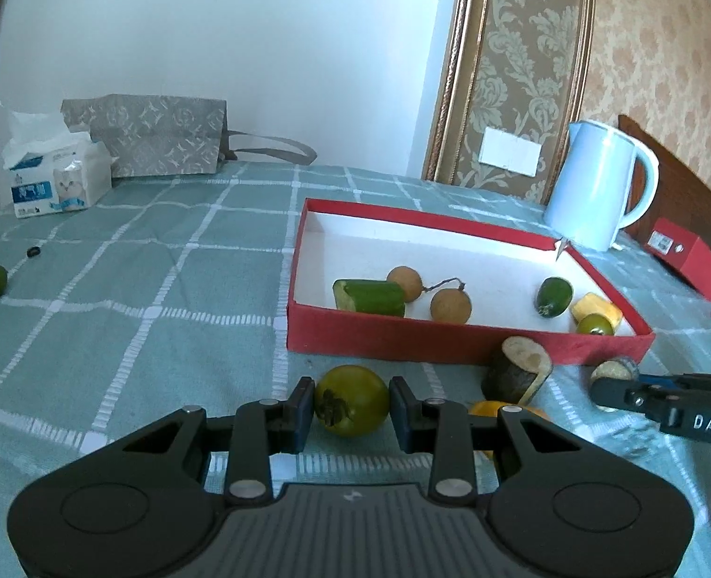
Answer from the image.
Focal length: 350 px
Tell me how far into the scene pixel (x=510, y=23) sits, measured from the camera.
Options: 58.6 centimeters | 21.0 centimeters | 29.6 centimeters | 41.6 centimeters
58.6 centimeters
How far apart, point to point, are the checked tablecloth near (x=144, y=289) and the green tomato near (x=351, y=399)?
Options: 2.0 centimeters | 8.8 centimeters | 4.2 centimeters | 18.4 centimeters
18.4 centimeters
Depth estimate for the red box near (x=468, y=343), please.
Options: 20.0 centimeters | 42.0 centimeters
20.0 centimeters
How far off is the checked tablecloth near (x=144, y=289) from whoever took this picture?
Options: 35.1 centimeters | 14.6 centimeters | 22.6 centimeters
22.6 centimeters
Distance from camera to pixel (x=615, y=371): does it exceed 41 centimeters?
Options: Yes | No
No
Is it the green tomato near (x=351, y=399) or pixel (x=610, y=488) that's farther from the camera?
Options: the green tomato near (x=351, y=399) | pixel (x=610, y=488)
the green tomato near (x=351, y=399)
